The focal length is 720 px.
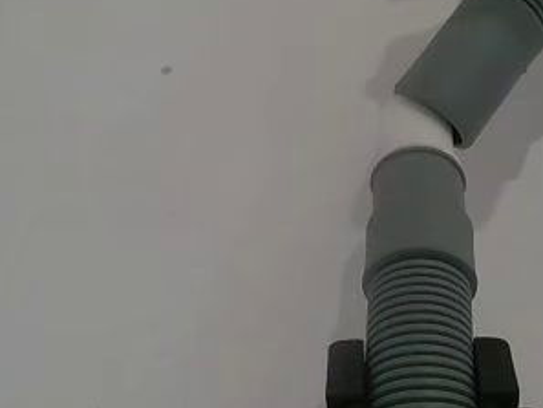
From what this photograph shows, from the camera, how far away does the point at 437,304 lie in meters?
0.15

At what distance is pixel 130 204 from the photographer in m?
0.29

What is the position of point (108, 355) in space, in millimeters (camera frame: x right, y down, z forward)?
(-52, 50, 241)

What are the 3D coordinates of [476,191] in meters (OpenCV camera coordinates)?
(0.073, -0.005, 0.252)

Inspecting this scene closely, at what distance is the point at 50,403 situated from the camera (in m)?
0.23

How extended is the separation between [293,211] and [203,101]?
0.261ft

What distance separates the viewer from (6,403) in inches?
9.35

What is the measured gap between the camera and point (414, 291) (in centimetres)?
15.3

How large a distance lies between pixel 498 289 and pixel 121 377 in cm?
12.3

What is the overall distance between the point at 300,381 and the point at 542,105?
0.14m

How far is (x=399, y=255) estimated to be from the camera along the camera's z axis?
156mm

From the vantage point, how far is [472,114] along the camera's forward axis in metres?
0.18

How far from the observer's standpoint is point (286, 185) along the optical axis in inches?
10.83

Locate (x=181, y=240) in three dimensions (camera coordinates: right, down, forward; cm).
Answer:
(-3.1, 1.4, 26.9)

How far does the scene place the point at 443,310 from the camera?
0.15 metres
